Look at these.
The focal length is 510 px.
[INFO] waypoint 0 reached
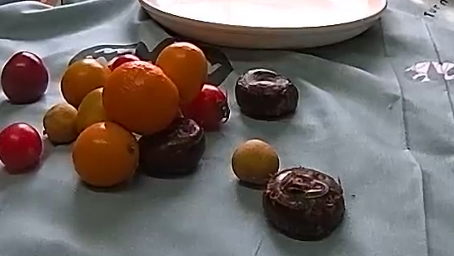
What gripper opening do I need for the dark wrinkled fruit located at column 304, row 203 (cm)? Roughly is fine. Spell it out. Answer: Four centimetres.
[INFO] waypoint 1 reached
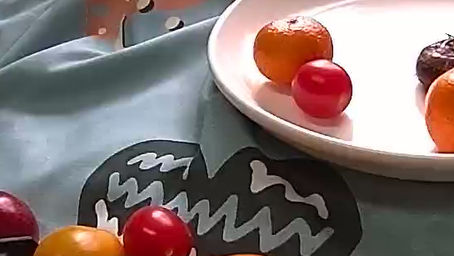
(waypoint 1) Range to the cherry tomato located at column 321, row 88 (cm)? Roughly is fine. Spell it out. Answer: Twenty-five centimetres.
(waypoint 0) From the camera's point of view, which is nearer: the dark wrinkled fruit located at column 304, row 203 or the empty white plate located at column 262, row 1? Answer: The dark wrinkled fruit.
